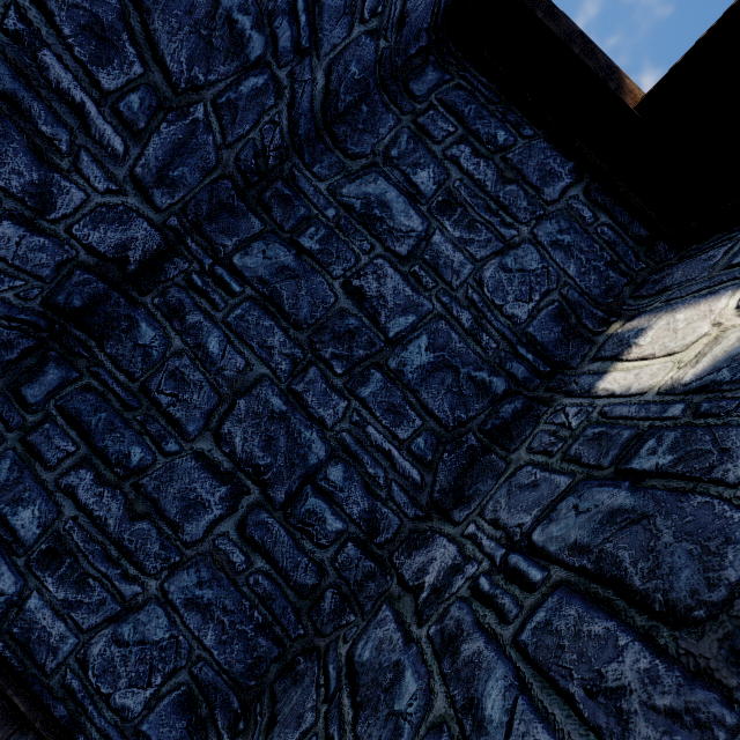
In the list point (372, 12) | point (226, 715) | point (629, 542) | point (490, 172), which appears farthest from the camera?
point (490, 172)

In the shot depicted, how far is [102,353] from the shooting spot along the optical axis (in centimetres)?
276

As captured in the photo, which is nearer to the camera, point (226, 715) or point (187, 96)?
point (187, 96)

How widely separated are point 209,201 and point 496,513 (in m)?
3.01

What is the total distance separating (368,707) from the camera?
1705 mm

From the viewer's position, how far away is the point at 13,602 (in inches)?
97.3

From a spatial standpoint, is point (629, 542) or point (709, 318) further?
point (709, 318)

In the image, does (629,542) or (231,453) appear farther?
(231,453)

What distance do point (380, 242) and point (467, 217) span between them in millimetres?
804

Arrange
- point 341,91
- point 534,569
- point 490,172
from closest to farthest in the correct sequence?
point 534,569 → point 341,91 → point 490,172

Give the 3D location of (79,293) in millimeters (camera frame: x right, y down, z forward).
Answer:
(-2072, -548, 2637)

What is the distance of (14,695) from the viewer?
231 centimetres

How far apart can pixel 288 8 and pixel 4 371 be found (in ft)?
9.93

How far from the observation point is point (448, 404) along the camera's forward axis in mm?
2949

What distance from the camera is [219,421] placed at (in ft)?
9.08

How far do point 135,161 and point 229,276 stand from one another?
94 centimetres

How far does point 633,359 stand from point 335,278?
2.19m

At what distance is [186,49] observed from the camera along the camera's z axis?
75.4 inches

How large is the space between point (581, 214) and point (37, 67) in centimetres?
373

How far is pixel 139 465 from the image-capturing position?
2.67m

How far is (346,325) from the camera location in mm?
2971

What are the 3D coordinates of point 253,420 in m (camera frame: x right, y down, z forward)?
(-0.88, 0.38, 2.79)

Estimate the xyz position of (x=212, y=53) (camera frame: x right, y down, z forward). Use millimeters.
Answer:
(-866, -1734, 2029)
